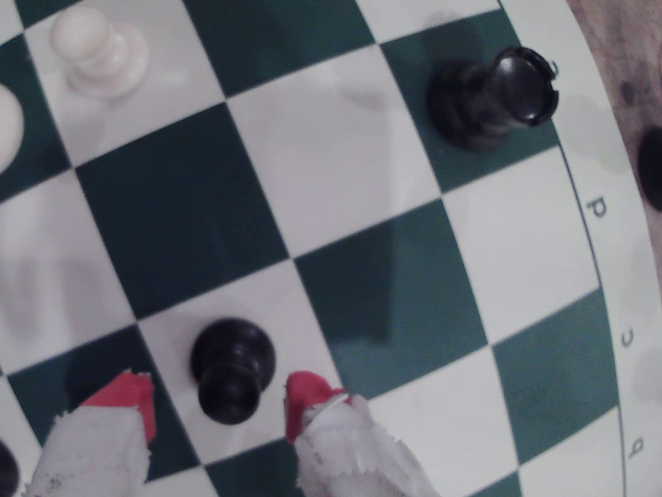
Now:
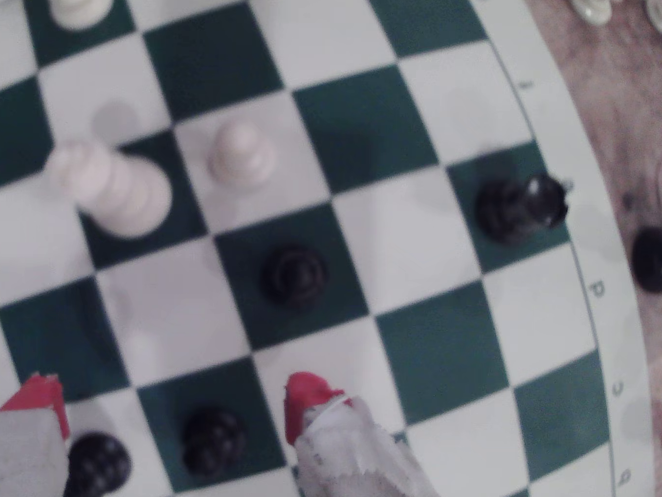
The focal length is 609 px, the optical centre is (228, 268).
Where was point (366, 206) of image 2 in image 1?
[275, 108]
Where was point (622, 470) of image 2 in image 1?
[633, 438]
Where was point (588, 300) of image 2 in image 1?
[586, 222]
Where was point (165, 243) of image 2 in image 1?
[19, 185]
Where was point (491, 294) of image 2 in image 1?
[455, 219]
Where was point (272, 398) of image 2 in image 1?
[171, 374]
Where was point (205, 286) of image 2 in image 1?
[71, 236]
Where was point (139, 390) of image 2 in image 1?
[11, 378]
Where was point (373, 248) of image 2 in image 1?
[288, 167]
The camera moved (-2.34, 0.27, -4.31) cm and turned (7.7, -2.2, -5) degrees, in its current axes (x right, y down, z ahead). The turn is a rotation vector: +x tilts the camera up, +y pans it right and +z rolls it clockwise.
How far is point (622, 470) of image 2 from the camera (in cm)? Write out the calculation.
Match in image 1: (633, 438)
Lens distortion: too large to triangulate
Depth ~ 16.1 cm
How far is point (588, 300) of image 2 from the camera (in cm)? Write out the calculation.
Match in image 1: (586, 222)
Lens distortion: too large to triangulate
Depth ~ 16.6 cm
